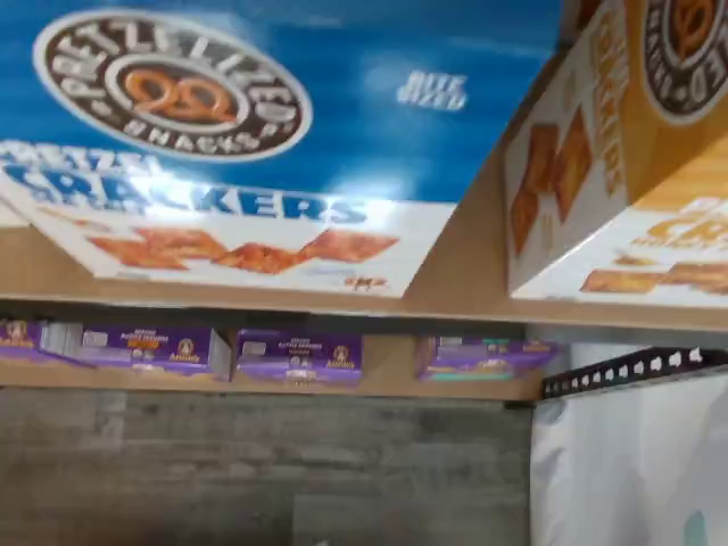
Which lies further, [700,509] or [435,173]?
[700,509]

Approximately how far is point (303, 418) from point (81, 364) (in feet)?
1.025

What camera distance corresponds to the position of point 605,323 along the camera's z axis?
32.7 cm

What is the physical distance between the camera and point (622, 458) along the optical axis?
0.850 m

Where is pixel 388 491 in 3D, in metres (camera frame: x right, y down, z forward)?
(0.021, 0.299, 0.997)

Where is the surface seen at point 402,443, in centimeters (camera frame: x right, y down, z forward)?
(4.2, 23.3, 101.3)

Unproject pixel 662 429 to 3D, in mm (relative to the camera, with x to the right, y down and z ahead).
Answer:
(316, 157, 755)

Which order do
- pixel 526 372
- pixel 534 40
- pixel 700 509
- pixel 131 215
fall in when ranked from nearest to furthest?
pixel 534 40 → pixel 131 215 → pixel 700 509 → pixel 526 372

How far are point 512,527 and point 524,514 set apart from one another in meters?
0.026

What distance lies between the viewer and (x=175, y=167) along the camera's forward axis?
181mm

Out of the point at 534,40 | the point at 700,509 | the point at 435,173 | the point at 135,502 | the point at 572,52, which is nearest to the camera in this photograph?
the point at 534,40

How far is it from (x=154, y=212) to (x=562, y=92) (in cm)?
15.3

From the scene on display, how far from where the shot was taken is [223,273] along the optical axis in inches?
11.34

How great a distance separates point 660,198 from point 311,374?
2.091ft

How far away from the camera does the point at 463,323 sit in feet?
1.122

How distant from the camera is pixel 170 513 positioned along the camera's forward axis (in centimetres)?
97.1

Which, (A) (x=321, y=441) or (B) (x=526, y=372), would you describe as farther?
(A) (x=321, y=441)

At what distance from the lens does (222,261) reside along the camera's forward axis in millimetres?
265

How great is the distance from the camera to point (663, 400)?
745 mm

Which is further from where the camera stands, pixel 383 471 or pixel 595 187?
pixel 383 471

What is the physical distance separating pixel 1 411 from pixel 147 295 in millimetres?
812

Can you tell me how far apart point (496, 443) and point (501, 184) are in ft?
2.465

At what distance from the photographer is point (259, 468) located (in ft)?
3.254
